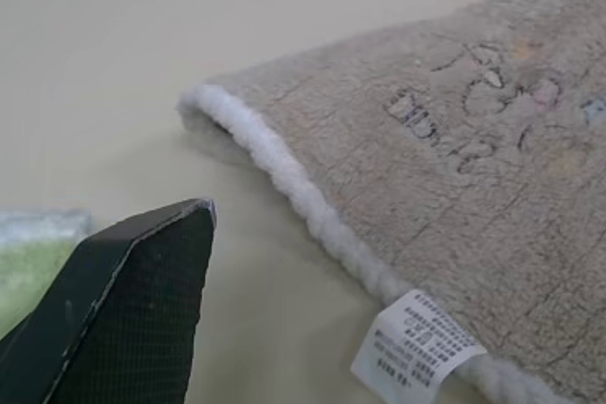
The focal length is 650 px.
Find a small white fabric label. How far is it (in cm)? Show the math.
Pixel: (416, 342)
Opposite edges: (378, 394), (448, 315)
Span in pixels = sqrt((448 - 378)**2 + (394 - 315)**2) = 106 px
True span ~ 2.5 cm
Depth = focal length * true span / span in pixels = 650 * 2.5 / 106 = 15.3 cm
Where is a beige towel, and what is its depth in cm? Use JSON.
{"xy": [487, 155], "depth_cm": 17.9}
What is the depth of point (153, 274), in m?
0.078
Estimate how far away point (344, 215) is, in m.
0.181
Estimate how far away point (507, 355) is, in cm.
14.6
